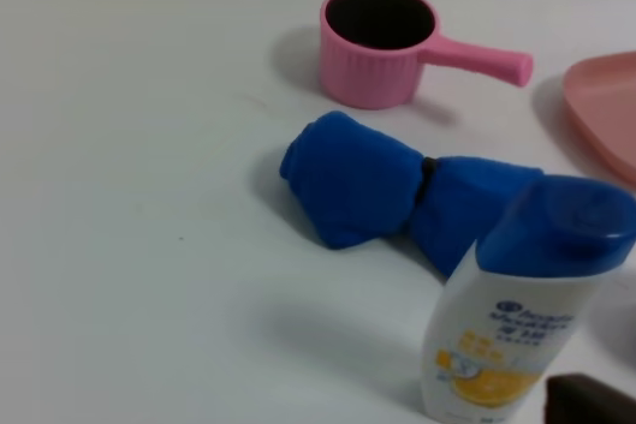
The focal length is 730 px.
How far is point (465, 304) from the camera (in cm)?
31.4
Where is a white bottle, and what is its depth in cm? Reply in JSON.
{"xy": [500, 339], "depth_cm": 31.7}
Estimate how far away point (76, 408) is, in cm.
40.0
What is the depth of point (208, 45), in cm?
61.5
